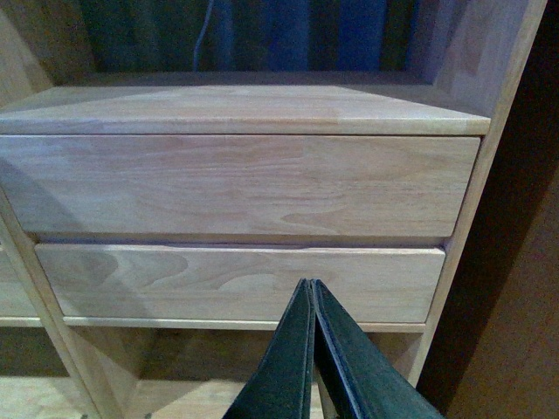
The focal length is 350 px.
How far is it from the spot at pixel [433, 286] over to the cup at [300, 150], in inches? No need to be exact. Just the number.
not in frame
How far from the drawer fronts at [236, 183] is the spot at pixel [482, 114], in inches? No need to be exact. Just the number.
11
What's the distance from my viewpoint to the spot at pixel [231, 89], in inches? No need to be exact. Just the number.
19
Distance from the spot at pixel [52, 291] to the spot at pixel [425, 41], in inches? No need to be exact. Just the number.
27
